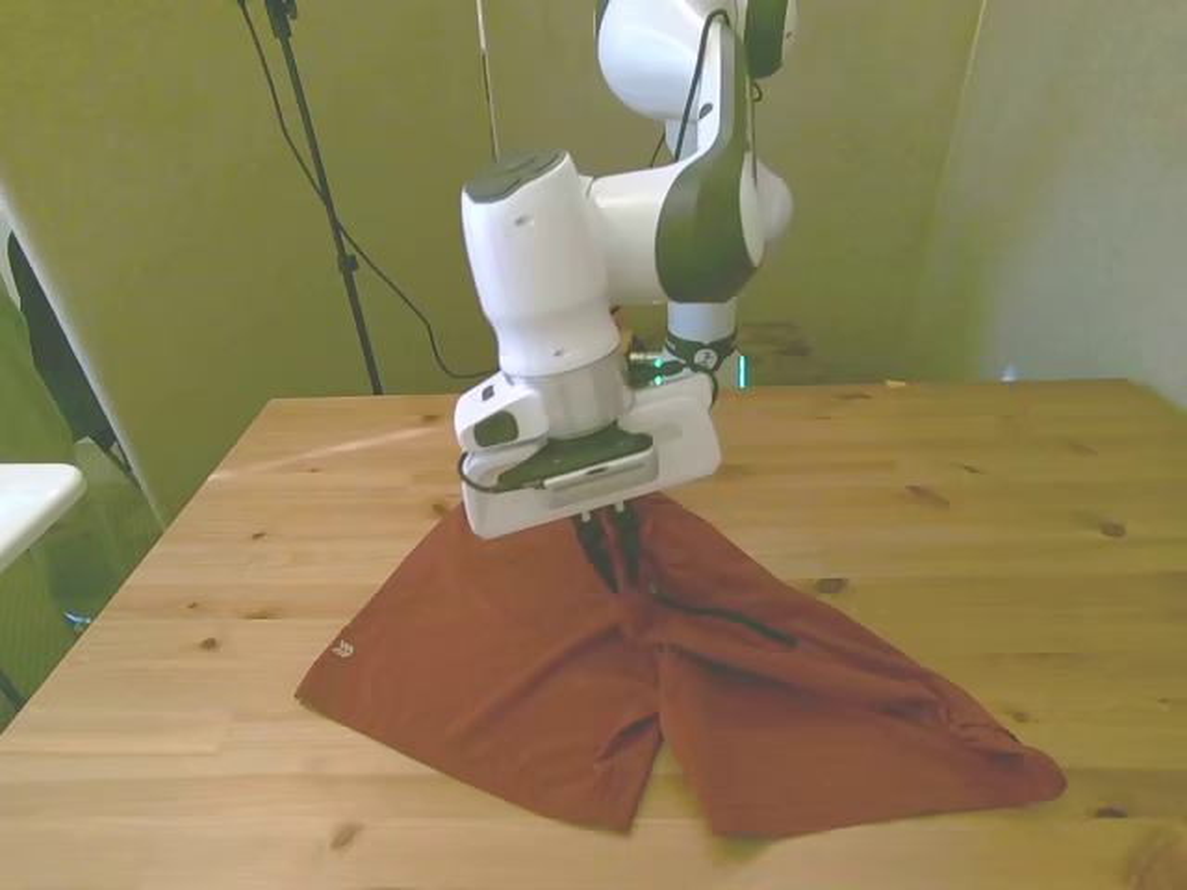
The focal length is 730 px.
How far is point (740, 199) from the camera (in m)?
0.481
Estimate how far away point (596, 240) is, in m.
0.475
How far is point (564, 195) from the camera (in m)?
0.446
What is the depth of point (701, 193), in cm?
47.3
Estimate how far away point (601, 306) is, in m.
0.487
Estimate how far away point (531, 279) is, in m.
0.453
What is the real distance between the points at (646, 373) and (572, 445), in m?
0.077
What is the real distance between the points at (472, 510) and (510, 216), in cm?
21.8
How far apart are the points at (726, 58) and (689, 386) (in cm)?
25.6
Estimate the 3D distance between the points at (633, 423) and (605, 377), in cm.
5.5
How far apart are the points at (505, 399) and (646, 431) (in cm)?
11.0
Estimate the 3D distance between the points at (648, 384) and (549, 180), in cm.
16.7
